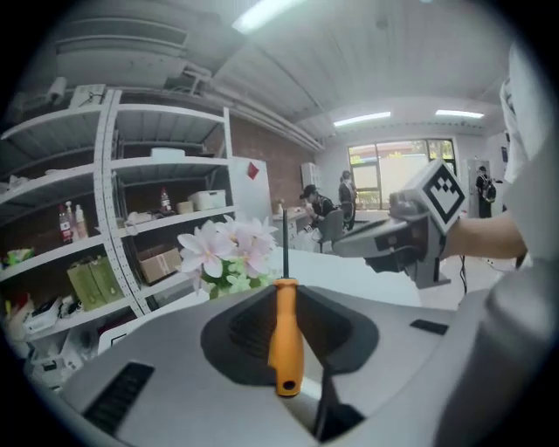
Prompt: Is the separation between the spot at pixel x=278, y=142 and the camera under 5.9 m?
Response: yes

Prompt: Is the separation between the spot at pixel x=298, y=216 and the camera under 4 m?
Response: yes

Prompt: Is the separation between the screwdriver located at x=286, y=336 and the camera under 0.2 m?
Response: yes

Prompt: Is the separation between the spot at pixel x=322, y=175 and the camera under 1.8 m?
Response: no

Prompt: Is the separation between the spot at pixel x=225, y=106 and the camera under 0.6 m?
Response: no

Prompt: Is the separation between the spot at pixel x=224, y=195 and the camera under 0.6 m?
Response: no

